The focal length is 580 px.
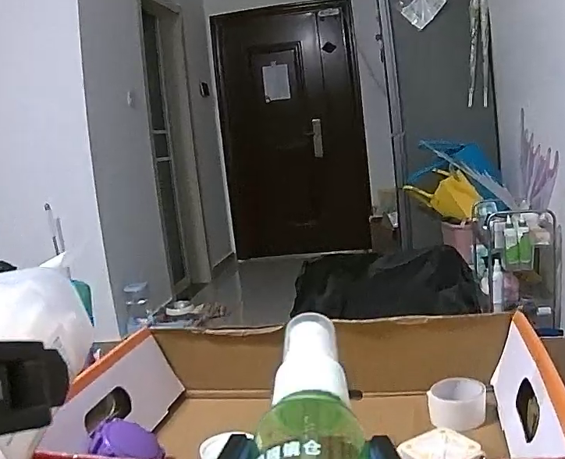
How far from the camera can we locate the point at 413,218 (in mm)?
2965

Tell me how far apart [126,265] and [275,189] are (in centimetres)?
200.4

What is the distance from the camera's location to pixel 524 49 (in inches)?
83.13

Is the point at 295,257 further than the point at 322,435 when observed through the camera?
Yes

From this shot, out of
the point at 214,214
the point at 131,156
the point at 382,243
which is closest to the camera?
the point at 131,156

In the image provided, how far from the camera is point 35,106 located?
2698 millimetres

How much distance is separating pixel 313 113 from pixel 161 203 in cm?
161.5

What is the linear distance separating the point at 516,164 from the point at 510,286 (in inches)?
31.68

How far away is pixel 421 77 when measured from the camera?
2867mm

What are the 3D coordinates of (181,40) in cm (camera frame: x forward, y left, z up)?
(410.1, 74.5, 140.2)

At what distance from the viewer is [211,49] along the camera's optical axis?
469.7 centimetres

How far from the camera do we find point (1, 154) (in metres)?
2.753

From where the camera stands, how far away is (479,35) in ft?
9.073

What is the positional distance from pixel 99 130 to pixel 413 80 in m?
1.604

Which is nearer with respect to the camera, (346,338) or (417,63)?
(346,338)

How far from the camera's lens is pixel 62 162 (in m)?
2.724

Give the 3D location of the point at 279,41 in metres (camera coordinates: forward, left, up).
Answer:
(4.607, 0.033, 1.545)

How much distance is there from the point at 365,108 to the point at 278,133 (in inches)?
28.92

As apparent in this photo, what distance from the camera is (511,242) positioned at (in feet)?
5.862

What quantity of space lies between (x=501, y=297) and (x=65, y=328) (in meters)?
1.913

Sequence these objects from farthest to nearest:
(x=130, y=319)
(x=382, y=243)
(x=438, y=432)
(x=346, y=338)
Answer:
(x=382, y=243)
(x=130, y=319)
(x=346, y=338)
(x=438, y=432)

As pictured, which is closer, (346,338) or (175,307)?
(346,338)

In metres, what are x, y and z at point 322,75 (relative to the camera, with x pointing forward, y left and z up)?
(4.596, -0.313, 1.253)
